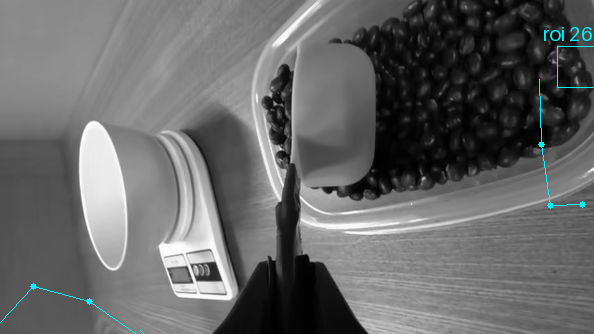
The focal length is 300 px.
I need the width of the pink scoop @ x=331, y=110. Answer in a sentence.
My estimate is 37 millimetres.

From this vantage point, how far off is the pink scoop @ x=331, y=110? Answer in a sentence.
I'd estimate 127 millimetres.

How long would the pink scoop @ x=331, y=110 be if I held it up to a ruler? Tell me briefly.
Probably 65 millimetres.

